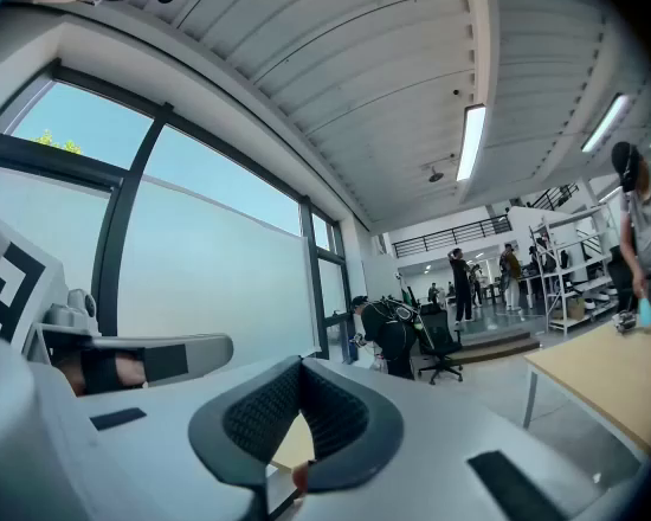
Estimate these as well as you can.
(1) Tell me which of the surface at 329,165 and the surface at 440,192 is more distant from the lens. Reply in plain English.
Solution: I'd go with the surface at 440,192.
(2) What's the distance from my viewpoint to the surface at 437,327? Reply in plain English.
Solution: It's roughly 2.44 m from the lens.
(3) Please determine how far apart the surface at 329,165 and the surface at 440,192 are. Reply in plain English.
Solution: Roughly 2.19 m.
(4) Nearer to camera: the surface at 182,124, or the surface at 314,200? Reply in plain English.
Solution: The surface at 182,124 is closer.
